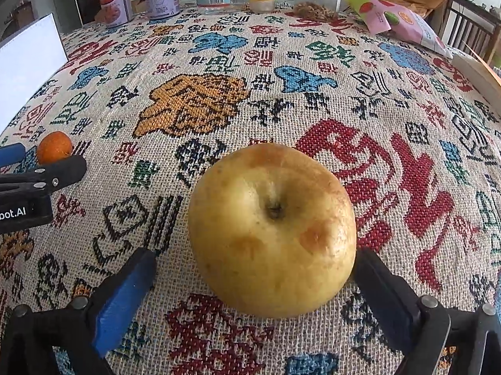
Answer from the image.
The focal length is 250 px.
**Question:** whats closer to the camera the yellow apple at 273,237 or the snack bag at 396,20
**Answer:** That would be the yellow apple.

**Question:** narrower than 40 mm, the yellow apple at 273,237? True or false?
**Answer:** False.

**Question:** Give me the depth of the patterned tablecloth at 289,98.
**Answer:** Maybe 178 mm.

**Question:** How far is the patterned tablecloth at 289,98 to the yellow apple at 273,237?
**Answer:** Around 131 mm.

